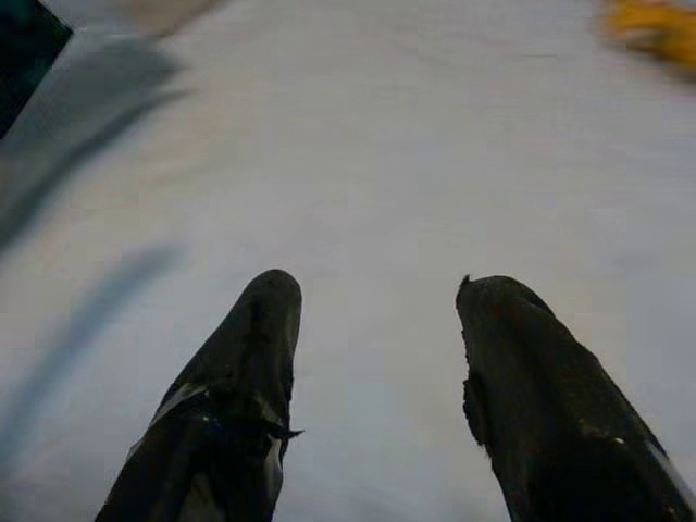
**How big is the depth gap between point column 372, row 414 and point column 477, row 312?**
Roughly 18.0 cm

**Find the distance between point column 350, row 487 and point column 491, row 306.**
Roughly 20.7 cm

**How much distance separates the camera from point column 644, row 268?**
Roughly 33.1 cm

**Point column 446, row 190 closer than 20 cm to the lens?**
No

**Check: point column 491, row 306 nearer than 20 cm to camera?**
Yes

**Quick sanity check: point column 26, row 487 more than 60 cm out from the camera?**
No

